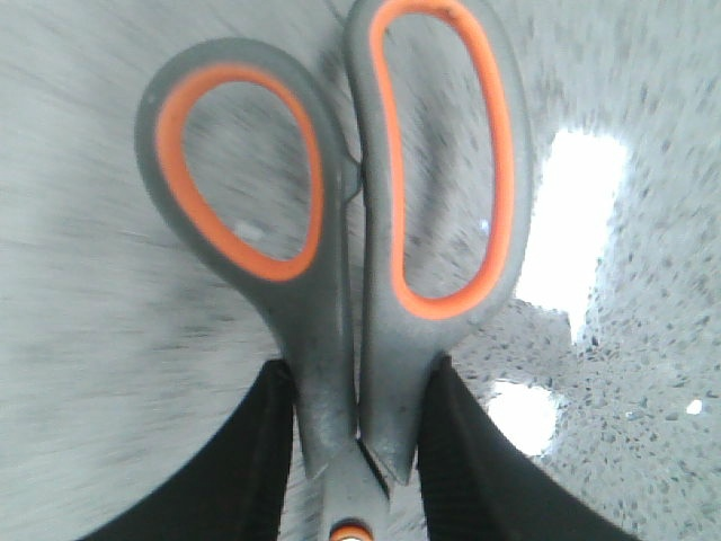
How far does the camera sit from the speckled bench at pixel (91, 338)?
The range from the camera to the speckled bench at pixel (91, 338) is 0.192 m.

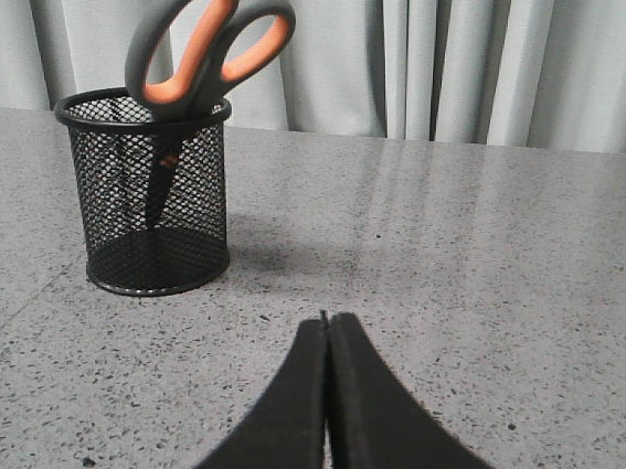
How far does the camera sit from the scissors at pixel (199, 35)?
The range from the camera to the scissors at pixel (199, 35) is 0.226 m.

